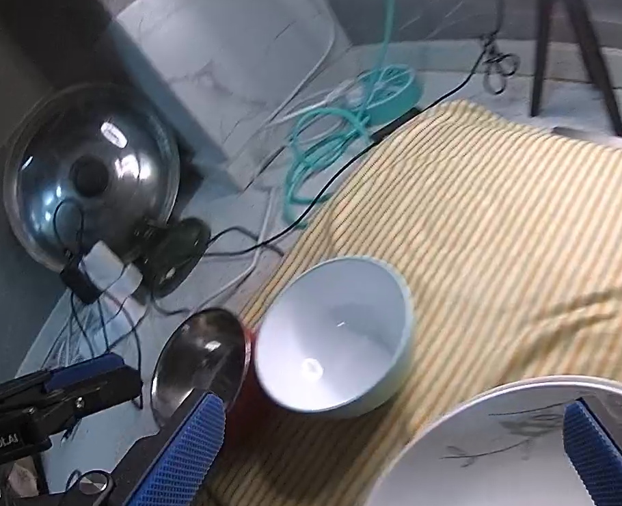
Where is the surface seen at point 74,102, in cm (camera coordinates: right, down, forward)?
(-39.5, -24.3, 57.9)

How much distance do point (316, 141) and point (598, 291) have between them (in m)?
0.454

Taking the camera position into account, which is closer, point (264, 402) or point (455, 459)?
point (455, 459)

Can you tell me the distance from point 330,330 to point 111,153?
53.0cm

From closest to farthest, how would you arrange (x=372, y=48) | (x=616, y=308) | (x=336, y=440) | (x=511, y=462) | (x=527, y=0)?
(x=511, y=462) < (x=616, y=308) < (x=336, y=440) < (x=527, y=0) < (x=372, y=48)

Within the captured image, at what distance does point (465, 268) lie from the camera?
0.297 meters

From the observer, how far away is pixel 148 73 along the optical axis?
1.737ft

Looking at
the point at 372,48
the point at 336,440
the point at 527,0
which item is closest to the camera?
the point at 336,440

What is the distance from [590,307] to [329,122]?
49.2 centimetres

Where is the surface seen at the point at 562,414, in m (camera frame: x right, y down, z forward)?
(0.121, 0.080, 0.169)

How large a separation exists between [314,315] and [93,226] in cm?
46.8

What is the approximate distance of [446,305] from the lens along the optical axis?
0.288 m

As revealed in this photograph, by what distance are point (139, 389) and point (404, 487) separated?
15.1 cm

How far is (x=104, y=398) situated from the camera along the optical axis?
19.4 cm

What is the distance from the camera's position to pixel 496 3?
1.366 feet

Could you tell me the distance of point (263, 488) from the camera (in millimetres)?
282

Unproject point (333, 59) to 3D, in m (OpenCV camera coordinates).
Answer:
(0.026, -0.324, 0.658)

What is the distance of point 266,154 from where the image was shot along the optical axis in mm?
634

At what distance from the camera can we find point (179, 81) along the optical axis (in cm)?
53.0

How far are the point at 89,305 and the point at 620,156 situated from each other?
2.216ft

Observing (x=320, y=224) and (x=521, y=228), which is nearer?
(x=521, y=228)

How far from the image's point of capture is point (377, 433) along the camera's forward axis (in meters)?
0.259

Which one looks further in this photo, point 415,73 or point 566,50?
point 415,73
